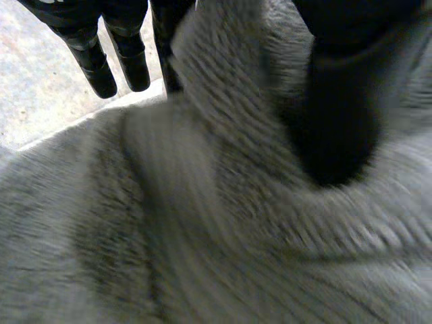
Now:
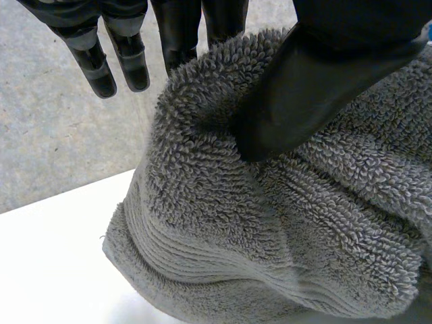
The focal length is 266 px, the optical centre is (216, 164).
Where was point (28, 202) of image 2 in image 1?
out of view
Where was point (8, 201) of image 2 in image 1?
out of view
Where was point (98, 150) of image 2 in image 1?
[32, 92]
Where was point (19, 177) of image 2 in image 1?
out of view
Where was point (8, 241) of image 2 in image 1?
out of view
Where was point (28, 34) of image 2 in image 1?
out of view
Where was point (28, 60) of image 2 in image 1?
out of view
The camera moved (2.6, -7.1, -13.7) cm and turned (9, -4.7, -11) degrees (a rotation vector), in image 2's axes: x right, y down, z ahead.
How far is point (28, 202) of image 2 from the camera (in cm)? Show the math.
Same point in image 1: out of view, so can't triangulate
Depth by eye ≈ 58.1 cm
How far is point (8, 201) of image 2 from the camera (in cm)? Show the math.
Same point in image 1: out of view, so can't triangulate
Depth by eye ≈ 56.5 cm
